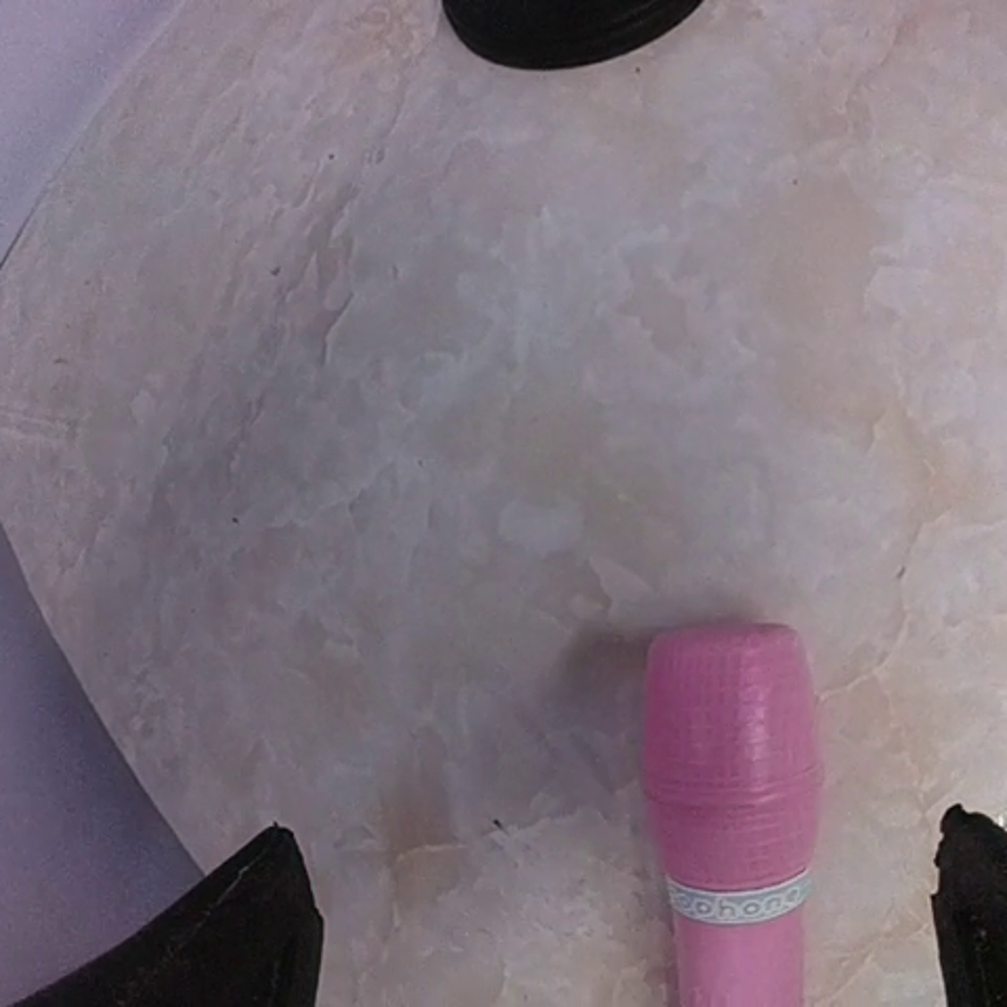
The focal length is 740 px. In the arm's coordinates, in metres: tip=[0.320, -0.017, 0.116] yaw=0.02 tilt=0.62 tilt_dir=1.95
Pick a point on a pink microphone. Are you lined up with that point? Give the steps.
Pink microphone: pixel (731, 745)
Going straight down, the gripper lands at: (703, 756)
Error right in the picture: about 0.006 m
Error up in the picture: about 0.002 m
Picture right, in the arm's axes = (cos(yaw), sin(yaw)) = (cos(0.02), sin(0.02)) = (1.000, 0.020)
Picture up, in the arm's axes = (-sin(yaw), cos(yaw)) = (-0.020, 1.000)
Move = error right * picture right + error up * picture up = 0.006 * (1.000, 0.020) + 0.002 * (-0.020, 1.000) = (0.006, 0.002) m
Goal = tip + move = (0.320, -0.017) + (0.006, 0.002) = (0.326, -0.015) m
Length of the move = sqrt(0.006^2 + 0.002^2) = 0.006 m
Lined up (within 0.02 m)? 0.006 < 0.02, so yes
